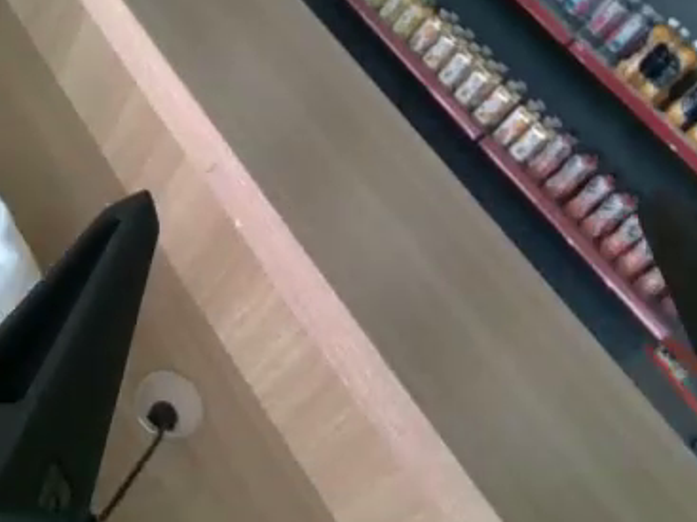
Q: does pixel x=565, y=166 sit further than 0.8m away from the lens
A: yes
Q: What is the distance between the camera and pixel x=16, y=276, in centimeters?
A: Approximately 39.0cm.
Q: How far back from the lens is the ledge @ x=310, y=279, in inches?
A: Estimated at 10.2in.
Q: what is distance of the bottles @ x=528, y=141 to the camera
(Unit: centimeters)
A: 194.9cm from the camera.
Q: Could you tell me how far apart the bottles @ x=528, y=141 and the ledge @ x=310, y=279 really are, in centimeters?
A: Around 182.8cm.
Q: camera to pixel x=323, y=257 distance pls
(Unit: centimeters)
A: Looks like 26.4cm.
